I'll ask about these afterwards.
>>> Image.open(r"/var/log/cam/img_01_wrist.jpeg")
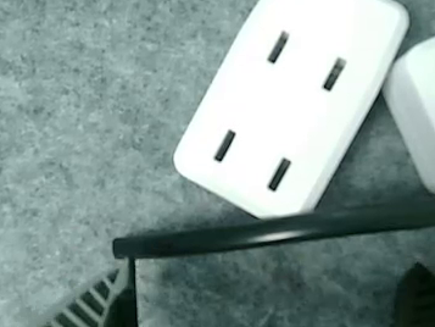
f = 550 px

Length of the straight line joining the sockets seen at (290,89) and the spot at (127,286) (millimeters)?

50

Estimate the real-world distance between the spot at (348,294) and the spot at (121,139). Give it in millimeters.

64

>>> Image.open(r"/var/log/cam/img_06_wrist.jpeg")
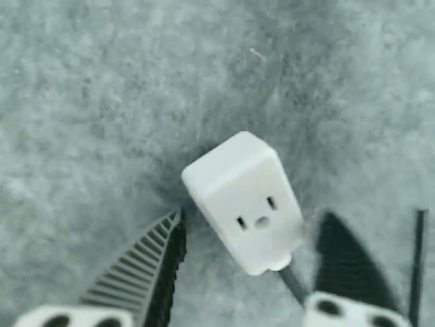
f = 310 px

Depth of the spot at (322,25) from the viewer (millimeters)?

127

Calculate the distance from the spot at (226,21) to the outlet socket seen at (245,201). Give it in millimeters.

66

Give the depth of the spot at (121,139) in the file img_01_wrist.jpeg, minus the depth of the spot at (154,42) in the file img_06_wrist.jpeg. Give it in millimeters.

24

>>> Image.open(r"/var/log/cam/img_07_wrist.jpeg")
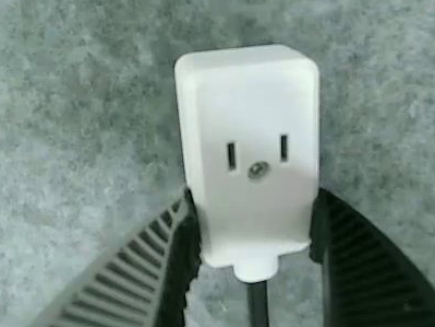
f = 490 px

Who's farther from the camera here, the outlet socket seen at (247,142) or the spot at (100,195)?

spot at (100,195)

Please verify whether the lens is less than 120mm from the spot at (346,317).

yes

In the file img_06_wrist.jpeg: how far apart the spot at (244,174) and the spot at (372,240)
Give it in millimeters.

99

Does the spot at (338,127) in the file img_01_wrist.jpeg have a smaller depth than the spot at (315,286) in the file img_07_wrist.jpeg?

yes

